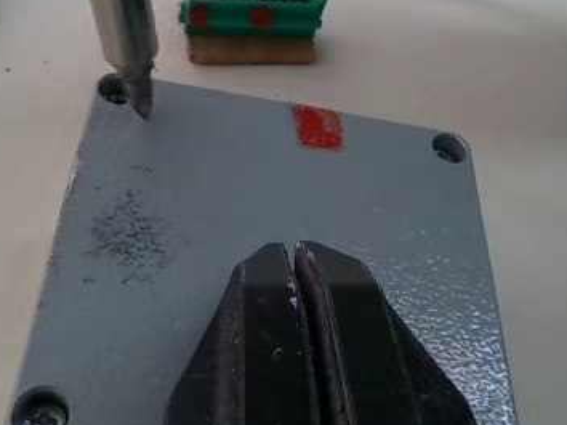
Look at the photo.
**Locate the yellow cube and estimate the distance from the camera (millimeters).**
Not in this picture

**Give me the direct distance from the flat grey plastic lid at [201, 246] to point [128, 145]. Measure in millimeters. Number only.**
25

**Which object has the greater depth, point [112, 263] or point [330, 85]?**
point [330, 85]

